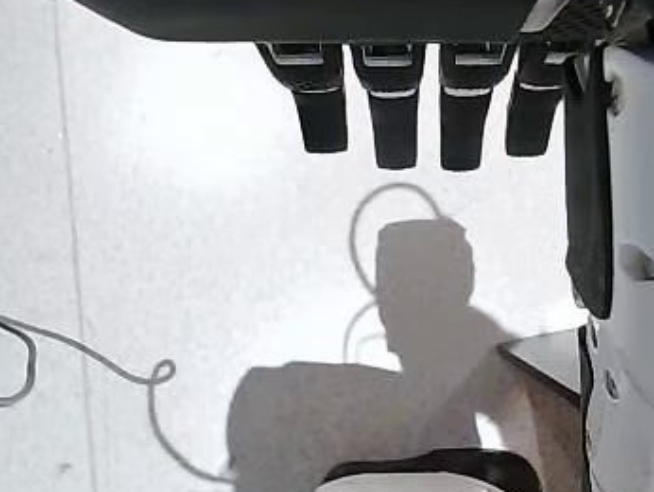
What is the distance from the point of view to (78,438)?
0.575 m

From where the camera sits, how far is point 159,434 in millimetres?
566

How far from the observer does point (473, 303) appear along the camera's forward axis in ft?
1.805

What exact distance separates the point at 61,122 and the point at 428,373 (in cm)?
41.7

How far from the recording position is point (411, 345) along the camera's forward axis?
551 millimetres

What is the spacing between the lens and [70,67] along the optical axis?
0.639 m

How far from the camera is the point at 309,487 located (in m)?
0.541

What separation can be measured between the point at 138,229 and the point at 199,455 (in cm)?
20.6

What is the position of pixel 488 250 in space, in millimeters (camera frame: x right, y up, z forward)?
(150, -5, 557)

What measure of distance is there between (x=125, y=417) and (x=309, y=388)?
0.510 ft

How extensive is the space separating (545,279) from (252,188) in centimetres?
28.7

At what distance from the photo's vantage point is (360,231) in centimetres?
57.6

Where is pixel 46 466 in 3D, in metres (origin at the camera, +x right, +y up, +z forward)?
(-0.228, -0.182, 0.574)

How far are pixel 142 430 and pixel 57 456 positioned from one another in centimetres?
7.1

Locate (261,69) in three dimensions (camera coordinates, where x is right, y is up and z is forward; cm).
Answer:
(-6.3, 17.5, 61.7)

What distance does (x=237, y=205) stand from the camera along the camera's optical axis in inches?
23.41

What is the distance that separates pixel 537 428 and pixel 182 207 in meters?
0.378

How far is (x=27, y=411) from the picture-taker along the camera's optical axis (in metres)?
0.584
